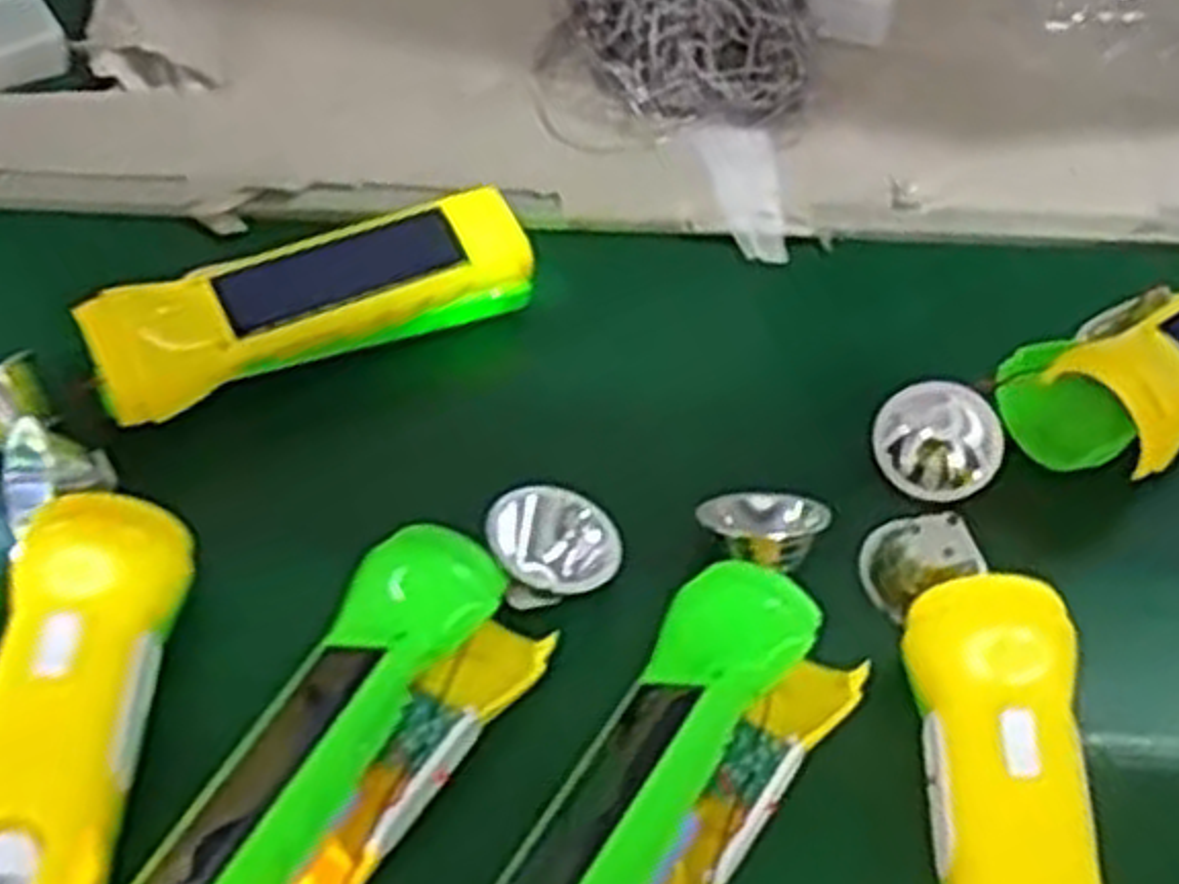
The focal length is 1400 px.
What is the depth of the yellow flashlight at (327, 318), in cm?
52.5
